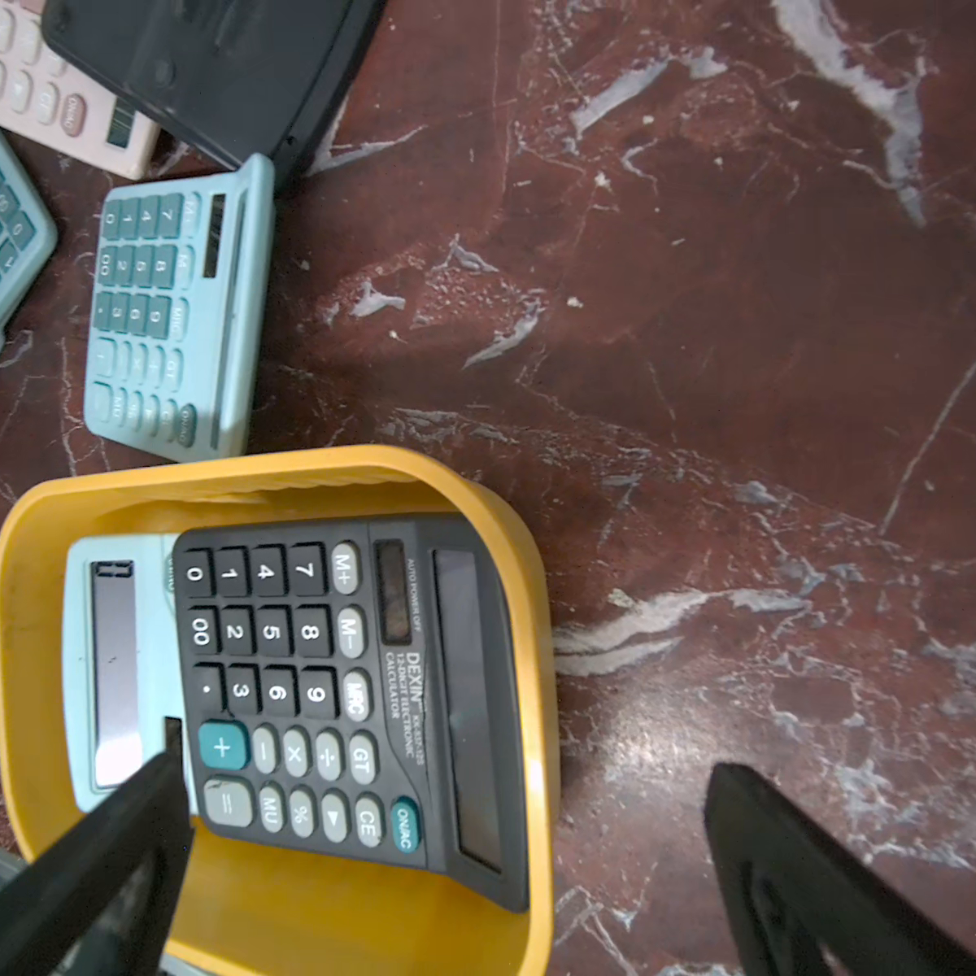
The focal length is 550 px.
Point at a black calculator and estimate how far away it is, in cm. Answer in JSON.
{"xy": [345, 625], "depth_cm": 19.8}
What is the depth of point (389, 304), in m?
0.232
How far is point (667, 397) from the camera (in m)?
0.188
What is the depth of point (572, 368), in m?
0.201
